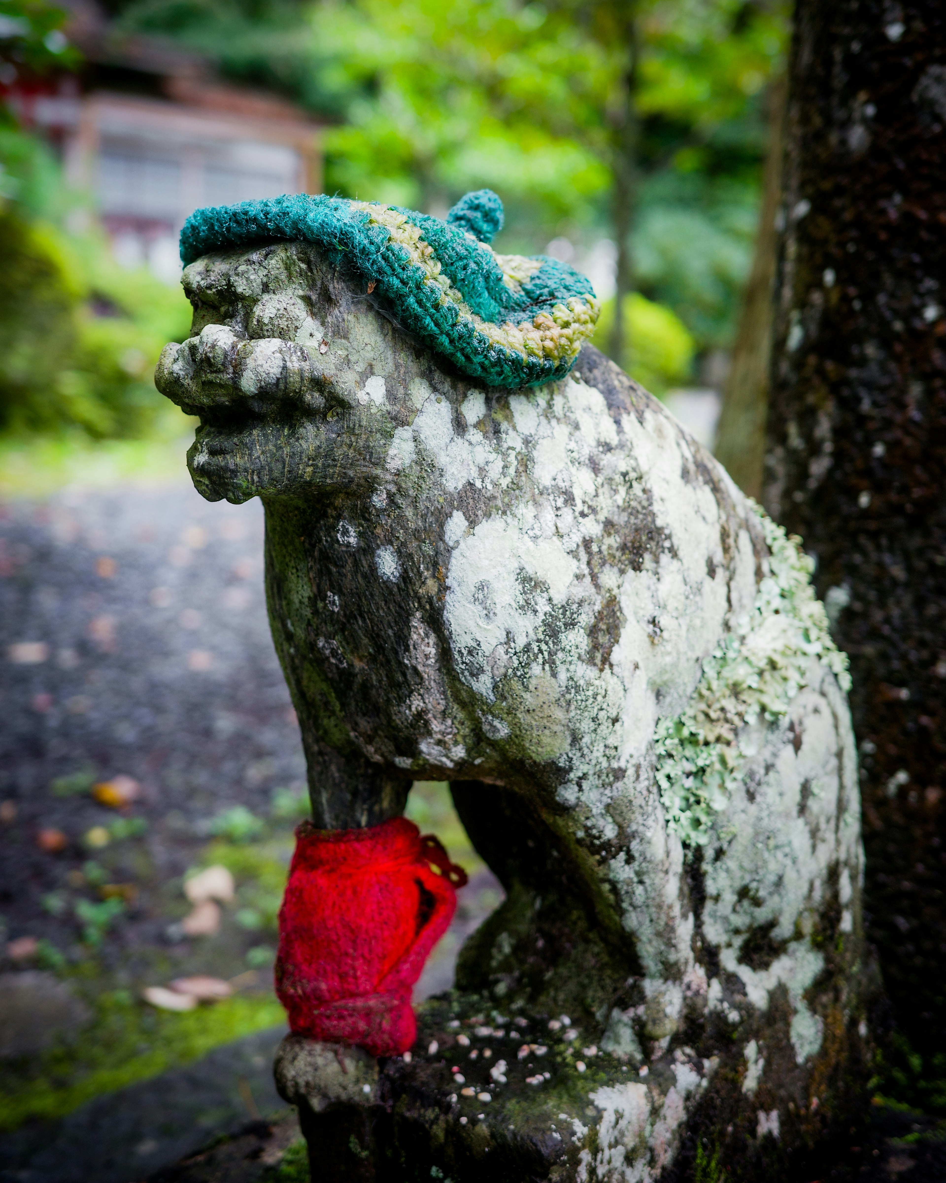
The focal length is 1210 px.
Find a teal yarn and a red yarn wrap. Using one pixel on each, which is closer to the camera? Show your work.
Teal yarn: at (429, 278), depth ~ 57.0 cm
Red yarn wrap: at (361, 931), depth ~ 65.1 cm
Comparison: 57.0 < 65.1
Closer to the camera: teal yarn
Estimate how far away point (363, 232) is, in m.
0.563
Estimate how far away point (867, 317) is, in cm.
81.2
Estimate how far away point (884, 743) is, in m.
0.829
